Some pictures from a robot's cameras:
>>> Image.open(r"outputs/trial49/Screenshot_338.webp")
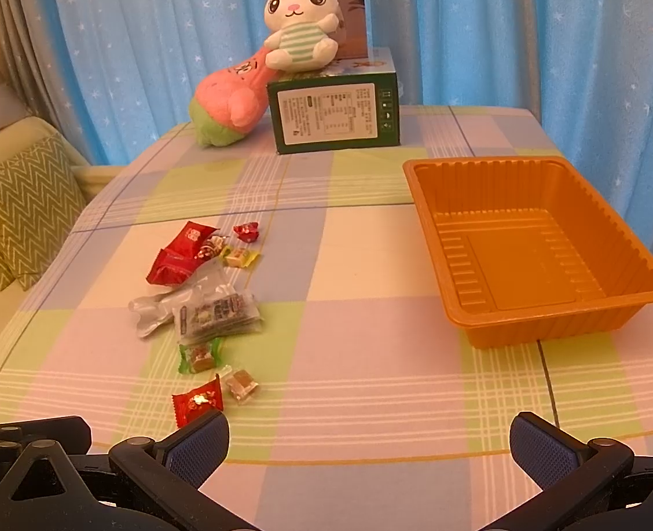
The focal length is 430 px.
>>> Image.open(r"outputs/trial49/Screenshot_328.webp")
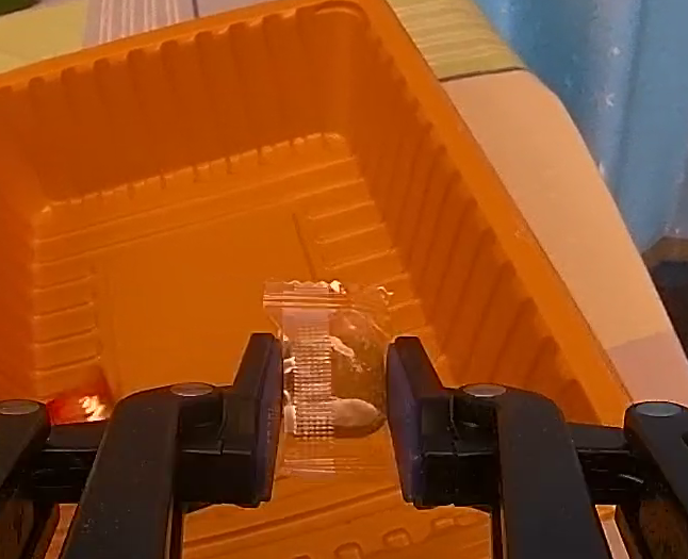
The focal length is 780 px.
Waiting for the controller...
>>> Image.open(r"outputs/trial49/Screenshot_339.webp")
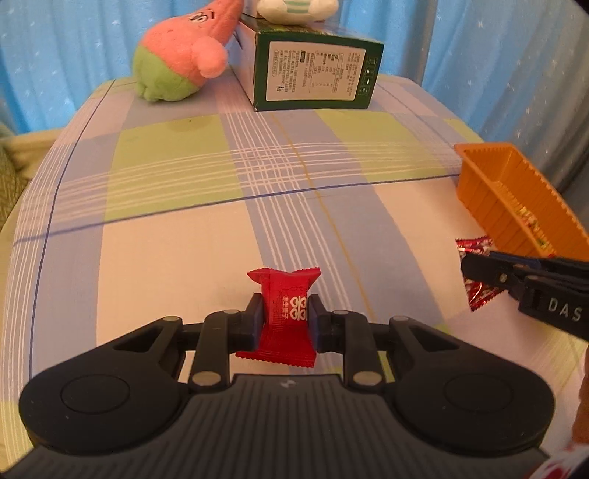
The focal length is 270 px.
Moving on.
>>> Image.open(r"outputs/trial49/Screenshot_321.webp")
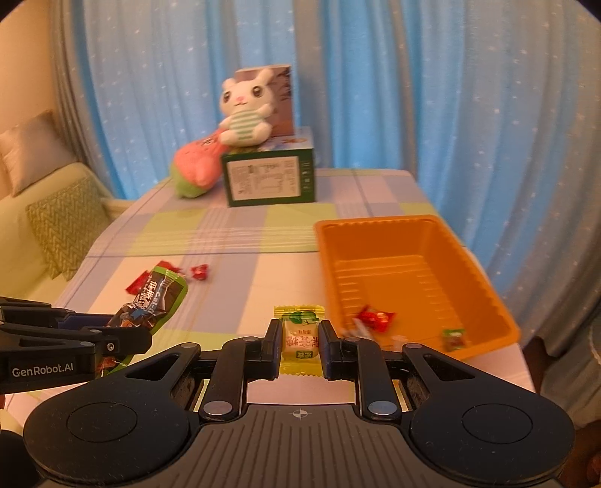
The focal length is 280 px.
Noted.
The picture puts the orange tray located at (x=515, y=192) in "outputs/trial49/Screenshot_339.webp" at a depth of 34.3 centimeters.
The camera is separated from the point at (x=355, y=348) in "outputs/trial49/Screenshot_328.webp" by 14.4 centimeters.
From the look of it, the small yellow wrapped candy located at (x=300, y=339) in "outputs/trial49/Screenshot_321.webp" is 13.4 centimeters from the camera.
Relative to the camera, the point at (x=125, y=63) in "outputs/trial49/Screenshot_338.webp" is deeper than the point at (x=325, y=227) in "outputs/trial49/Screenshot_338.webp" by 65.3 centimeters.
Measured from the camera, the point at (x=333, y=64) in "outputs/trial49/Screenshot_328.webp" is 36.2 centimeters away.
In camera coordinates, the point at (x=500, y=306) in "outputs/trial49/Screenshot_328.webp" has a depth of 24.7 centimeters.
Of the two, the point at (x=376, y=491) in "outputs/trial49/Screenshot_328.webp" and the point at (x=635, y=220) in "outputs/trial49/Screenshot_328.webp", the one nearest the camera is the point at (x=376, y=491) in "outputs/trial49/Screenshot_328.webp".
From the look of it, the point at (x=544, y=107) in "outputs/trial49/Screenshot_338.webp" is 82.6 centimeters from the camera.
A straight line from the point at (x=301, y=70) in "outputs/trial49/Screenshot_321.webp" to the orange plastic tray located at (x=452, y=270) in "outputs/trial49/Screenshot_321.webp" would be 65.7 centimeters long.
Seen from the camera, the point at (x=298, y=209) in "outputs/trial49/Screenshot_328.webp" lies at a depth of 35.3 centimeters.
